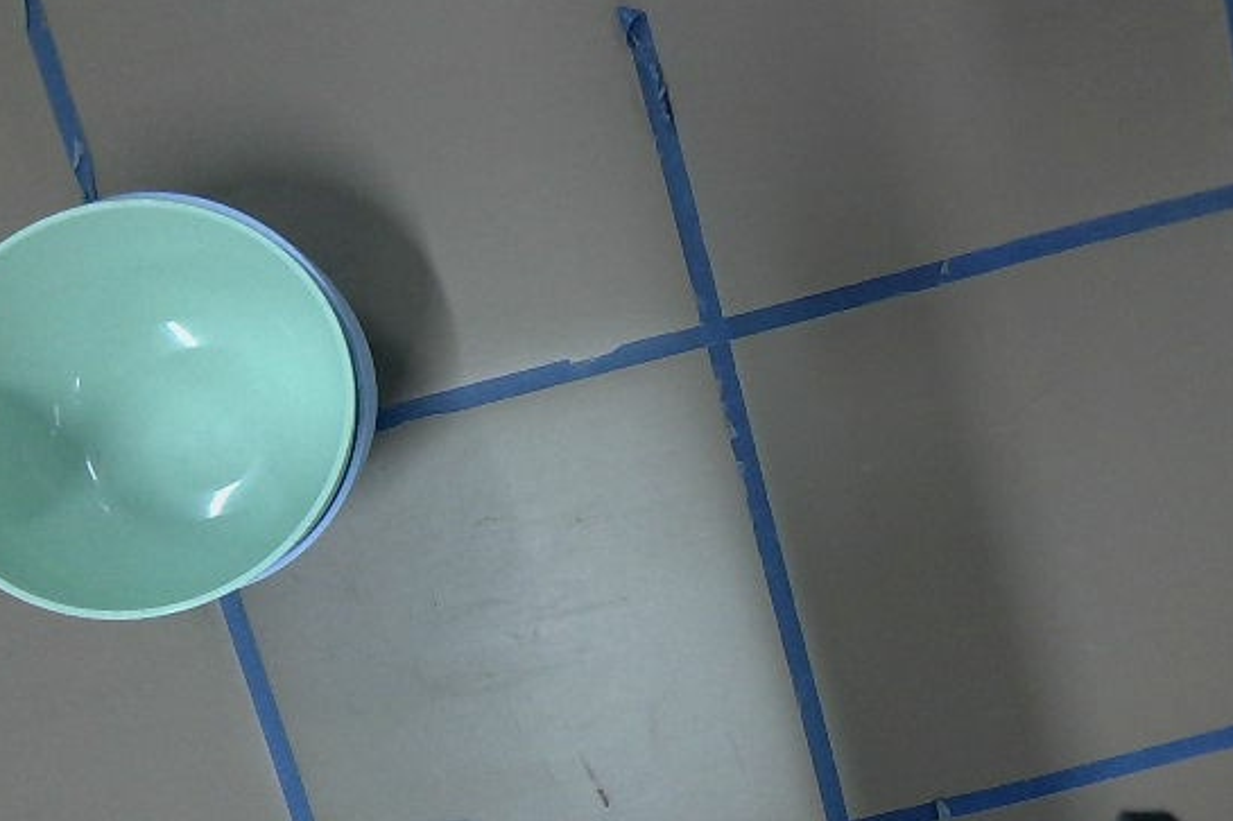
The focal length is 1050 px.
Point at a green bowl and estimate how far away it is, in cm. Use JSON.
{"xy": [168, 392], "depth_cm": 44.0}
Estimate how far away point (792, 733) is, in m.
0.474
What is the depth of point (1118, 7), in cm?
42.6
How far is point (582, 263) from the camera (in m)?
0.443
